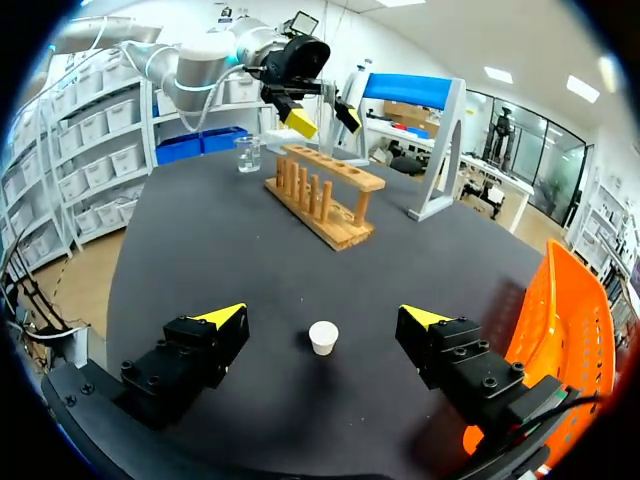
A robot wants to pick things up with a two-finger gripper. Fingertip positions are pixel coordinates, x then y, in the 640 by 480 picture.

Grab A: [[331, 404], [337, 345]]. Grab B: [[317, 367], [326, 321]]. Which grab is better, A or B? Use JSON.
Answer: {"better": "B", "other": "finger_hits_object"}

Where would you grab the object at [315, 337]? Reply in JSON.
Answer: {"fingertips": [[295, 339], [348, 346]]}

